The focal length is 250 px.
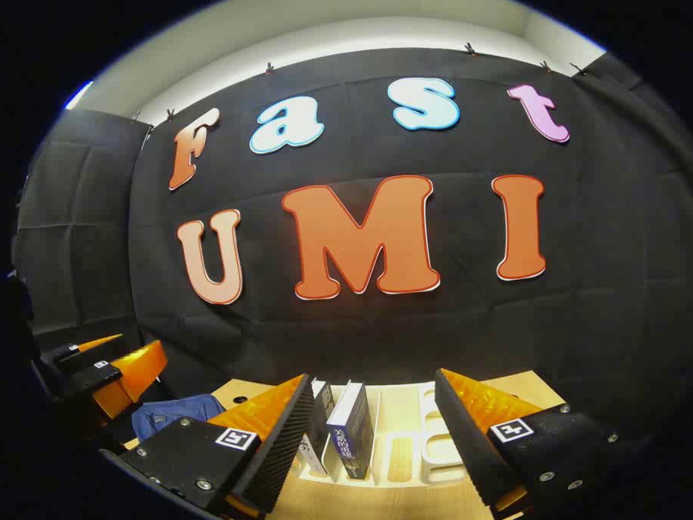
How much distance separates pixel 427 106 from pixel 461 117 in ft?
0.327

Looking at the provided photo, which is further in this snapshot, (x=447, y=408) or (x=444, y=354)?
(x=444, y=354)

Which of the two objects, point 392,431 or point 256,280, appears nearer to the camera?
point 392,431

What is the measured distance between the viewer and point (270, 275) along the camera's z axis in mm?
637

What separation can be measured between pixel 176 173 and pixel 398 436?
1.112 m

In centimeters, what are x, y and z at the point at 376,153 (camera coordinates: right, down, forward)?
(7.1, -30.1, 55.1)

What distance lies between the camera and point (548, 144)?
17.93 inches

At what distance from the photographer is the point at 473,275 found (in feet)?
1.761

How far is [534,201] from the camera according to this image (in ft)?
1.590

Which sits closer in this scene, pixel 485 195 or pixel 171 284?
pixel 485 195

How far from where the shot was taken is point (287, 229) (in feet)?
2.001

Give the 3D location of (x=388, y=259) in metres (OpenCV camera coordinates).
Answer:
(0.097, -0.001, 0.560)

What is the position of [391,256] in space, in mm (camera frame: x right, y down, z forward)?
(104, -9, 558)

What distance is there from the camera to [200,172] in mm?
639

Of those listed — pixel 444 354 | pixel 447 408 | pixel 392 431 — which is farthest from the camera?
pixel 444 354

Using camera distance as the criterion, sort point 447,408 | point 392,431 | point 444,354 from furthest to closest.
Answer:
point 444,354 > point 392,431 > point 447,408

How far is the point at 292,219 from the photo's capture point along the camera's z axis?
603 millimetres

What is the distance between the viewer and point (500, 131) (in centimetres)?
48.4

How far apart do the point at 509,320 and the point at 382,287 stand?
374 millimetres

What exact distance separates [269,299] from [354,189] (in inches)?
15.80

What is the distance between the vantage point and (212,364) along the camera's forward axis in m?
0.753

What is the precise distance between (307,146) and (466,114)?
454 mm

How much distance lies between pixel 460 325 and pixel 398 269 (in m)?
0.240
